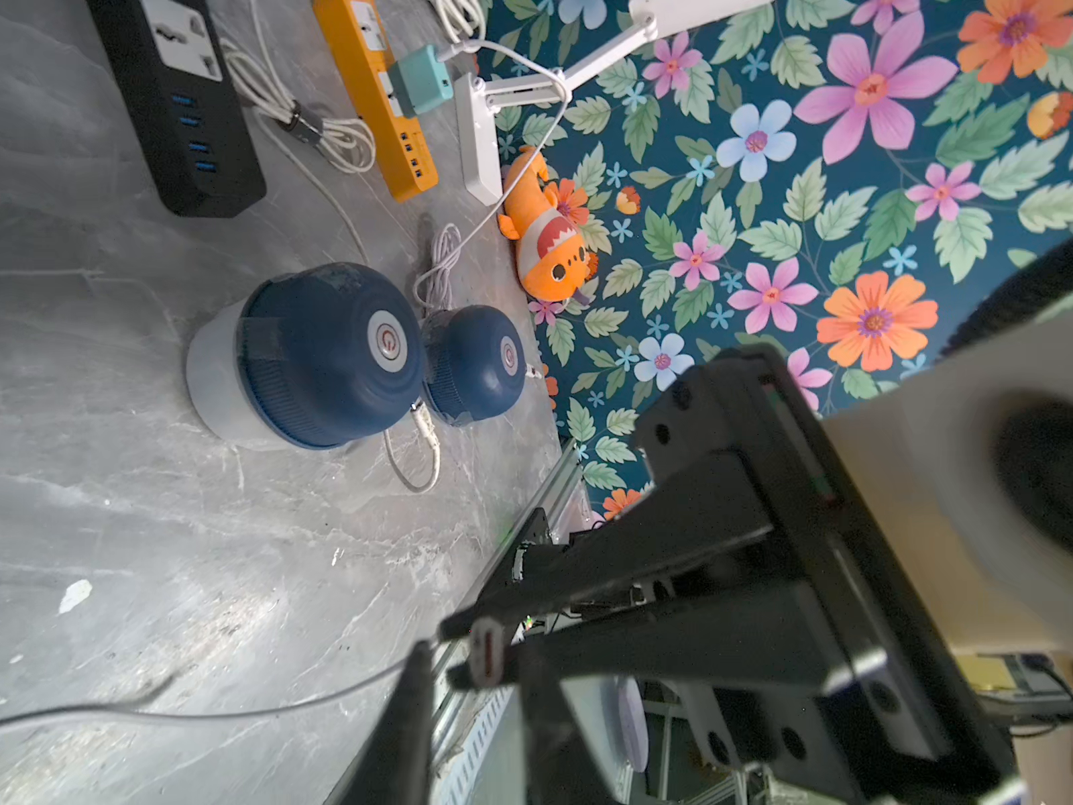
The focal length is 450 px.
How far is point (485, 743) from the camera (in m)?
0.448
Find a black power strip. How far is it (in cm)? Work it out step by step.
Position in the image: (159, 37)
Endpoints: (131, 118), (230, 82)
Size in the image = √((230 - 131)² + (118 - 82)²) = 105 px
True size ≈ 5.6 cm
Distance from the camera = focal length · true size / size in the image = 450 · 5.6 / 105 = 24.0 cm
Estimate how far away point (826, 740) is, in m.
0.103
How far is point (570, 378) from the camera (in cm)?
81.8
